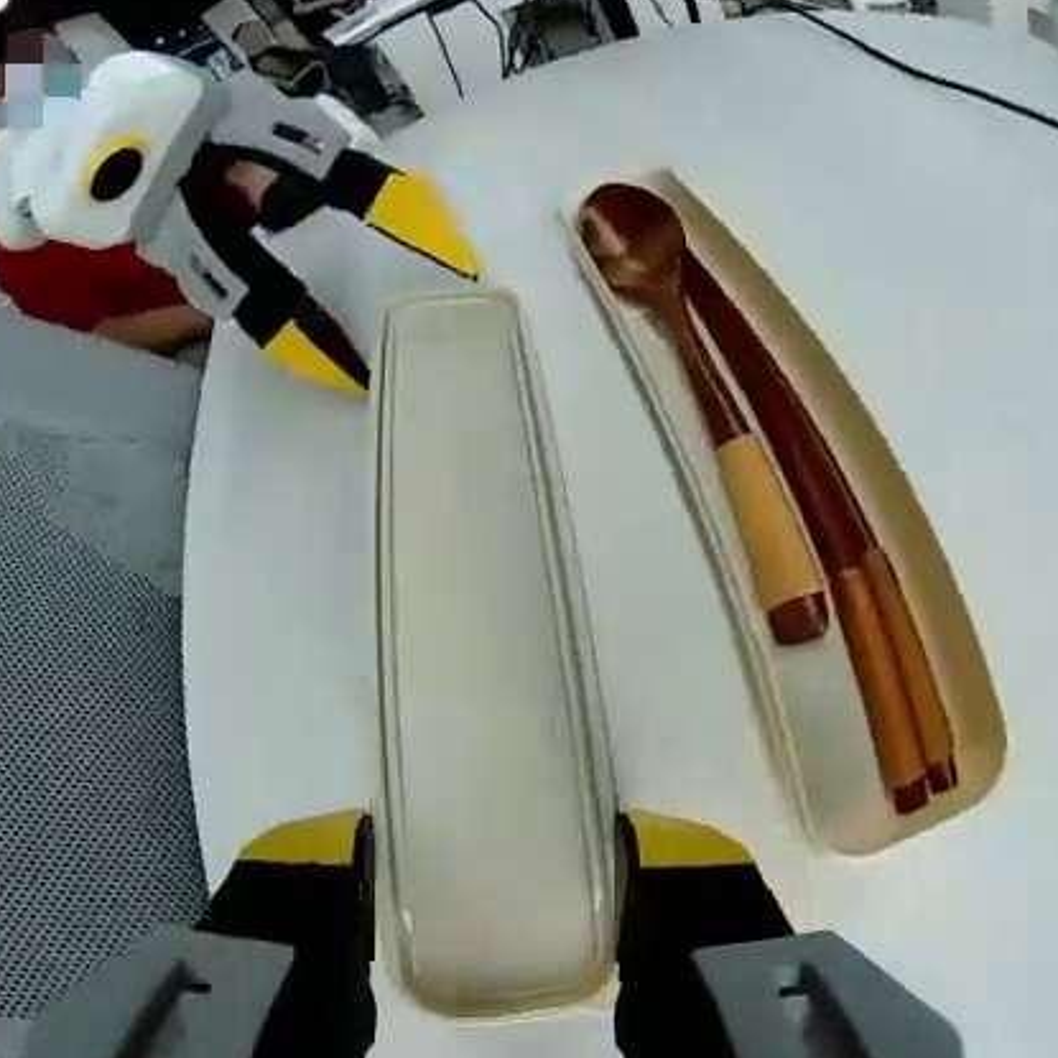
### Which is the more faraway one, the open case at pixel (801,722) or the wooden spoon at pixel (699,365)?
The wooden spoon

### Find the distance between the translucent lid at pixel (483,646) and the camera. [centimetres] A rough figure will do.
14 centimetres

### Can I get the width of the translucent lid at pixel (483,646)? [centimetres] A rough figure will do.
6 centimetres

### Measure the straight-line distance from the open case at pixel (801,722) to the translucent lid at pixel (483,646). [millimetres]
85 millimetres

